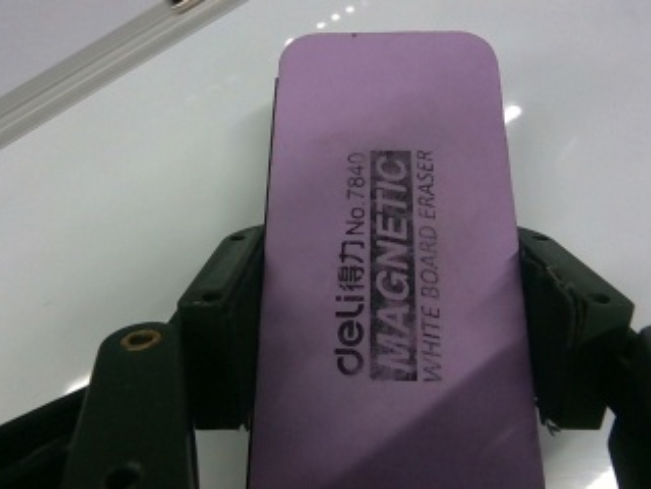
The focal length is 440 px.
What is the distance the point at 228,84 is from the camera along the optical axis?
0.467 feet

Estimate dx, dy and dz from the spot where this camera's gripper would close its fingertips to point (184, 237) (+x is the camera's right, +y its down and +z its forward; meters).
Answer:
(-0.054, -0.010, 0.015)

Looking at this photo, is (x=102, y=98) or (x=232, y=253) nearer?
(x=232, y=253)

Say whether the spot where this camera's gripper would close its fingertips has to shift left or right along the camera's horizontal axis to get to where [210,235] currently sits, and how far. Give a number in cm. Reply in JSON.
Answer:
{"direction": "left", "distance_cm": 4.6}

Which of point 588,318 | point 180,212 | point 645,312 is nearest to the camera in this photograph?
point 588,318

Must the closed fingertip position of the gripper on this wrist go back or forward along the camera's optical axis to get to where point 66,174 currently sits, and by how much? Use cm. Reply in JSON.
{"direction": "forward", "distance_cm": 2.7}

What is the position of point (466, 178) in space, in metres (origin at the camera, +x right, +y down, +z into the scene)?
(0.028, -0.013, 0.085)

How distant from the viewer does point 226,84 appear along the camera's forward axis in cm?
14.2

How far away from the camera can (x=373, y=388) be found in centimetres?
7.4

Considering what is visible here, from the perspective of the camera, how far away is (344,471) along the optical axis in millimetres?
71

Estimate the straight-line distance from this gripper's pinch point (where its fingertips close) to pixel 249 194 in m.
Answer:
0.045

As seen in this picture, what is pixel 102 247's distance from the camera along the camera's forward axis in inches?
5.16

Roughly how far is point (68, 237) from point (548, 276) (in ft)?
0.425

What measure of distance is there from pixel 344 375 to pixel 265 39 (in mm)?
117

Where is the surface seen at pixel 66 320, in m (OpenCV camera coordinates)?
(-0.072, 0.021, 0.125)

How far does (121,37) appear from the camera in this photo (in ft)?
0.503

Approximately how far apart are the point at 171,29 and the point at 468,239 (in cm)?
12.8

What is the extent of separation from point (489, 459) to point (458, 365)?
0.050 feet

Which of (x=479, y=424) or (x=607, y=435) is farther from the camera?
(x=607, y=435)

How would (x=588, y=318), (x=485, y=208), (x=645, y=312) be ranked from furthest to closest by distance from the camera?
(x=645, y=312) > (x=485, y=208) > (x=588, y=318)

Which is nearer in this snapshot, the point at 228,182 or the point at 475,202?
the point at 475,202

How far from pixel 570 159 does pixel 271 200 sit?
0.284 ft

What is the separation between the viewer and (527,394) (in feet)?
0.240

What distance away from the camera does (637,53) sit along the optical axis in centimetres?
12.7

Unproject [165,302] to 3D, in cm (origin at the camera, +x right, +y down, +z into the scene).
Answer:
(-4.4, 1.6, 12.3)

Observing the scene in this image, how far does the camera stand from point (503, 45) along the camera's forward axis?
13.4 cm

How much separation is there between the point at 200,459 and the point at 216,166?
0.262ft
